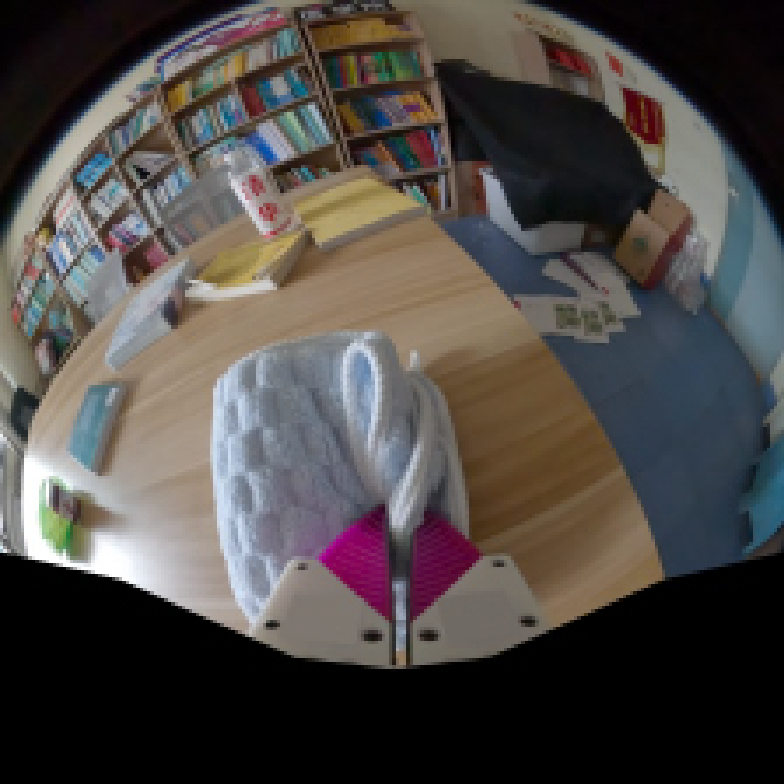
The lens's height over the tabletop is 22.0 cm.
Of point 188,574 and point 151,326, point 151,326 is higher.
